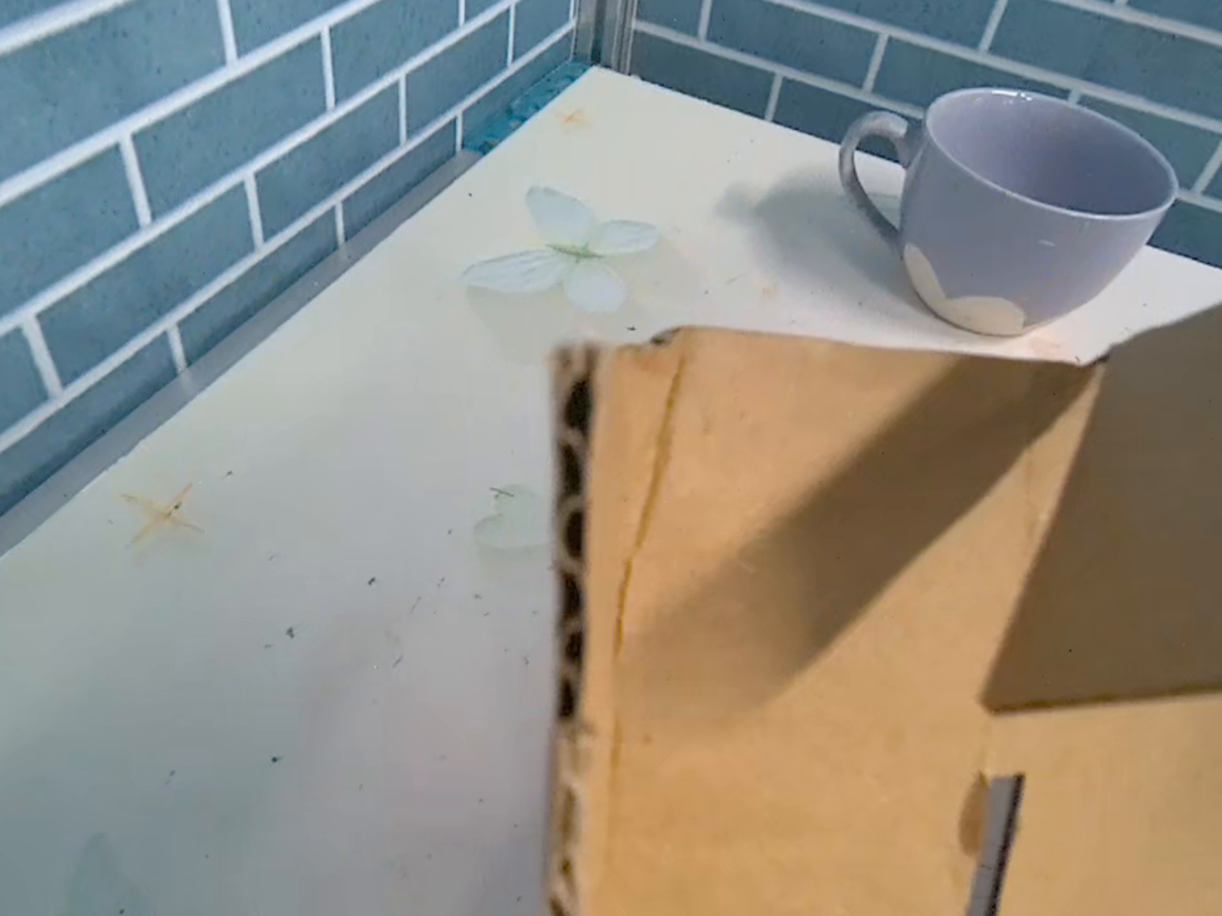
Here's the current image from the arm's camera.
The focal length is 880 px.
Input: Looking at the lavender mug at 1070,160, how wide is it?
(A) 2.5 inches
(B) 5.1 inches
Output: B
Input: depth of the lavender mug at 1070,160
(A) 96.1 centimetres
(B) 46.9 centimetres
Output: B
